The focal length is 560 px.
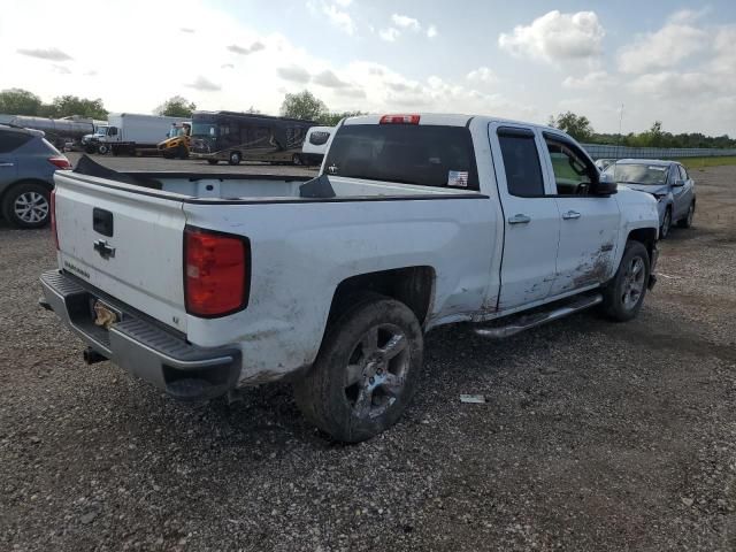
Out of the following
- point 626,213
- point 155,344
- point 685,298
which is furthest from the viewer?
point 685,298

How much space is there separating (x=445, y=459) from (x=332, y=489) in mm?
699

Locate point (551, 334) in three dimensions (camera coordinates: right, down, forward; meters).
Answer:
(1.78, 0.56, 5.45)

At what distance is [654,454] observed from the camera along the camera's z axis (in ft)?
11.0

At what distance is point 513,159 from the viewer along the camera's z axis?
4172mm

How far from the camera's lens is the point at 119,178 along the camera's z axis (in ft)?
11.9

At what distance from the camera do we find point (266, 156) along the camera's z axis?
110 ft

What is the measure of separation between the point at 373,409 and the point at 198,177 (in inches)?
92.1

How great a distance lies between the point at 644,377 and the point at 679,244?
820 centimetres

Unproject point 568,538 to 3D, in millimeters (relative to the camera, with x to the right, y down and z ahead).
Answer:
(932, 1221, 2615)

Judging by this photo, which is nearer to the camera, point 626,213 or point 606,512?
point 606,512

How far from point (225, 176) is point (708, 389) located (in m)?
4.15

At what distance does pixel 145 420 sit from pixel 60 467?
573 mm

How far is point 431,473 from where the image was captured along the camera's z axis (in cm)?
306

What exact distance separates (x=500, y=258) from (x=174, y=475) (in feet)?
8.06

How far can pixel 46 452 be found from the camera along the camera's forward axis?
10.0 ft

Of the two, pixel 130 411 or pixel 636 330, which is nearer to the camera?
pixel 130 411

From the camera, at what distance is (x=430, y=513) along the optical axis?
274 cm

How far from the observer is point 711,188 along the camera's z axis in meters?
27.3

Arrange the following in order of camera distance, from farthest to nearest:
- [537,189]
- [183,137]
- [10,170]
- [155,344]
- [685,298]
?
1. [183,137]
2. [10,170]
3. [685,298]
4. [537,189]
5. [155,344]

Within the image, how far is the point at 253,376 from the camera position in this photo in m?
2.68

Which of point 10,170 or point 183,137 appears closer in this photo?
point 10,170

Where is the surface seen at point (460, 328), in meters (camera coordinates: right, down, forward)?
(0.88, 0.50, 5.34)
